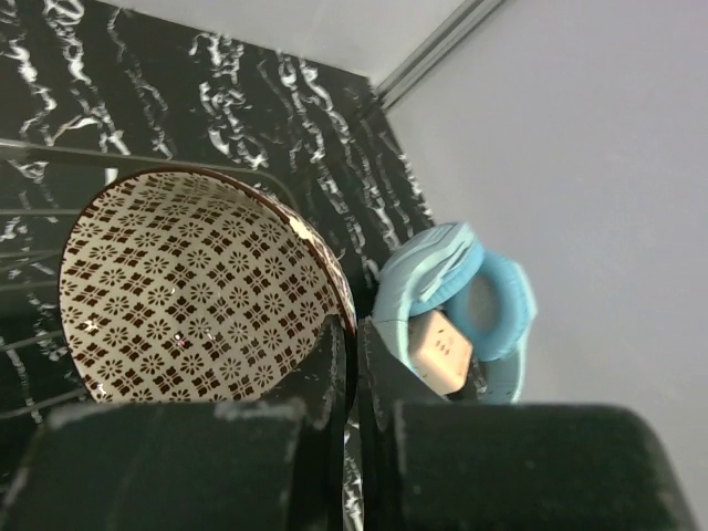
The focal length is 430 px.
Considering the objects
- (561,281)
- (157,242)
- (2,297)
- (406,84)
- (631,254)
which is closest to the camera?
(157,242)

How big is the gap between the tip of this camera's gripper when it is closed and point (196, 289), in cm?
7.2

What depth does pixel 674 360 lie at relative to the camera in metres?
0.46

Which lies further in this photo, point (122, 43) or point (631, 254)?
point (631, 254)

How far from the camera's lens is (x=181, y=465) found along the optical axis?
31mm

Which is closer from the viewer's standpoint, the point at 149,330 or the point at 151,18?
the point at 149,330

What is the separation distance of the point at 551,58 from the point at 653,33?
0.10m

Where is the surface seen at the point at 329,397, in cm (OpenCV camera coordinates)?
(-0.5, 2.4, 8.0)

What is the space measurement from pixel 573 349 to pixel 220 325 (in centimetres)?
47.7

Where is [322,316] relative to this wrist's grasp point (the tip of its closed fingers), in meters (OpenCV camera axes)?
(-0.011, -0.002, 0.009)

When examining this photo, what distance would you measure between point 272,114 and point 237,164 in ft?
0.29

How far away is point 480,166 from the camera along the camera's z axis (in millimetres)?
576

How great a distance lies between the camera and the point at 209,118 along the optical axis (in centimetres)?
39.3

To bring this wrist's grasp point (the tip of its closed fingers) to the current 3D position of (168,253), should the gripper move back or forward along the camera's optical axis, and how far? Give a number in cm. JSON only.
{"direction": "forward", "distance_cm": 2.4}

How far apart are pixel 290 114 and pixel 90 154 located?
221 millimetres

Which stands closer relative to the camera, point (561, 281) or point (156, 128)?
point (156, 128)

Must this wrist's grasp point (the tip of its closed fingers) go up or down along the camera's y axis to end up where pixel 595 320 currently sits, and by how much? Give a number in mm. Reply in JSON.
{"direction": "down", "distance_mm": 39}

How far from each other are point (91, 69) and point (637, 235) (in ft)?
1.78

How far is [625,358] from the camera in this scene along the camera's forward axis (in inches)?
19.31

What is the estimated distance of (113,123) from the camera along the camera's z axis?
32.9cm

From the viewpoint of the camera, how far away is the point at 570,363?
0.53 m

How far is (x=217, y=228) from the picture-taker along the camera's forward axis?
0.17 meters

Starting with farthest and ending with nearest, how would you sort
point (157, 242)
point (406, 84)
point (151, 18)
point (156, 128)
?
1. point (406, 84)
2. point (151, 18)
3. point (156, 128)
4. point (157, 242)

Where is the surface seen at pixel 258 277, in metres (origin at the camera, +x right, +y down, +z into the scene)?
(-0.039, 0.003, 0.170)

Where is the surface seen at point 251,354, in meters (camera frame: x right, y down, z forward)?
(-0.044, 0.035, 0.178)

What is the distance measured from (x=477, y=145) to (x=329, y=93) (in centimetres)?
20.6

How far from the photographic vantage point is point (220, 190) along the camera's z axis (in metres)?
0.15
